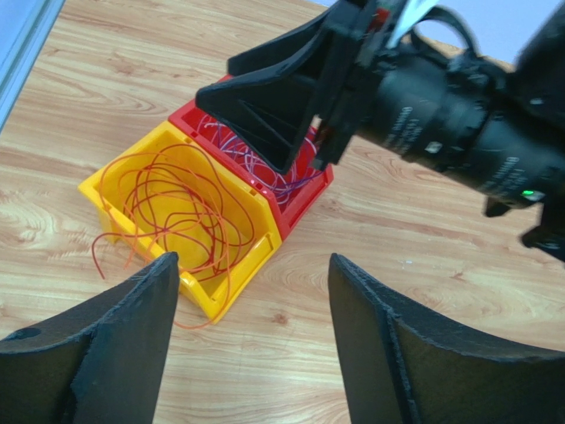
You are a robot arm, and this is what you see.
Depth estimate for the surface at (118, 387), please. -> 8.2 cm
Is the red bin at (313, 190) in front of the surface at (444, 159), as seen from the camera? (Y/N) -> N
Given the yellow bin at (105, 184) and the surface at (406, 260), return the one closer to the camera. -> the yellow bin at (105, 184)
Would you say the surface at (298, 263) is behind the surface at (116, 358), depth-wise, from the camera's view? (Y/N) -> Y
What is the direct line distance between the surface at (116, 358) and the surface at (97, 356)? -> 1.1 cm
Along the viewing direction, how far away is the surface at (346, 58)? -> 17.7 cm
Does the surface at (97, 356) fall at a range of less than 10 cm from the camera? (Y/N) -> Y
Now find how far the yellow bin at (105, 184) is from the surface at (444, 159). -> 29.5 cm
